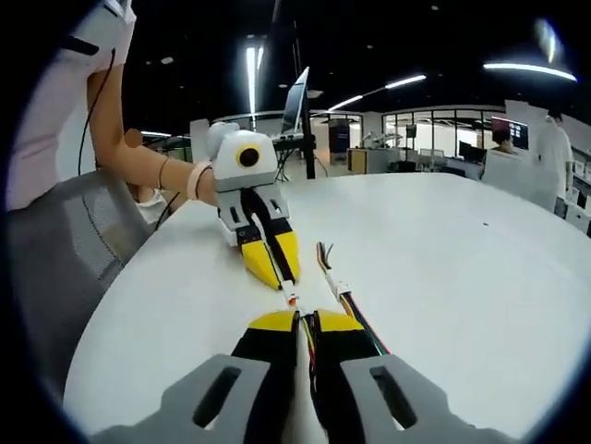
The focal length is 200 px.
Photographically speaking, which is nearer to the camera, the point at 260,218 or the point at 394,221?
the point at 260,218

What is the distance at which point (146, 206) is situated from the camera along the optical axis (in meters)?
0.55

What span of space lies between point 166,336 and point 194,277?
86mm

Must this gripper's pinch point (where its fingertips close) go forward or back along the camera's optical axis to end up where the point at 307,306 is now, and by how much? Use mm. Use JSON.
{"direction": "forward", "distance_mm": 21}

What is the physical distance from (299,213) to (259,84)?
15.999 feet

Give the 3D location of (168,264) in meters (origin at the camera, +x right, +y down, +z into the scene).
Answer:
(-0.181, 0.051, 0.216)

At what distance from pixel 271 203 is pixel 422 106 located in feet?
20.73

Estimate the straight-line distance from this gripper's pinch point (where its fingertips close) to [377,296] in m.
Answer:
0.06

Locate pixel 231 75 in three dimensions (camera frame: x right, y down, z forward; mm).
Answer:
(-1473, -3128, 2958)

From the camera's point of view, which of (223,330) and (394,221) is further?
(394,221)

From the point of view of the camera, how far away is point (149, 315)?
0.13 m

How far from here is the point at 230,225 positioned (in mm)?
191

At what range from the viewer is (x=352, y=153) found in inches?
189.55

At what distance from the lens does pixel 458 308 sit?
11.5 cm

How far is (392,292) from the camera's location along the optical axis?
0.15m

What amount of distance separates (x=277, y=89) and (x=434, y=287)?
540.7cm

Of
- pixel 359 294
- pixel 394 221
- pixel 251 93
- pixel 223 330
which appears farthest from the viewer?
pixel 251 93

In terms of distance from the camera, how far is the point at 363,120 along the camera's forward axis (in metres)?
5.27

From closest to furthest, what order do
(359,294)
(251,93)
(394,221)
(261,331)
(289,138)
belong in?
(261,331) < (359,294) < (394,221) < (289,138) < (251,93)

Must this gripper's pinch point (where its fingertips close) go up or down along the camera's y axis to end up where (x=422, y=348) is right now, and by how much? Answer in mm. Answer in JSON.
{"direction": "down", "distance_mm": 27}

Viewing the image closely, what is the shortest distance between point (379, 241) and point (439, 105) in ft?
20.29

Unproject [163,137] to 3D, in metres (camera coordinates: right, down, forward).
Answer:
(-4.408, -2.831, 4.591)

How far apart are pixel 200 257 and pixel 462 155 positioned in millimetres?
5169

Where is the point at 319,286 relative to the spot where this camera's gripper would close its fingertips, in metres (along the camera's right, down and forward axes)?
(0.004, -0.001, 0.044)

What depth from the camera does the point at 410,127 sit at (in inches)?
146.97

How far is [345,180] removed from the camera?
618mm

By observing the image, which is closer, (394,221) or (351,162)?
(394,221)
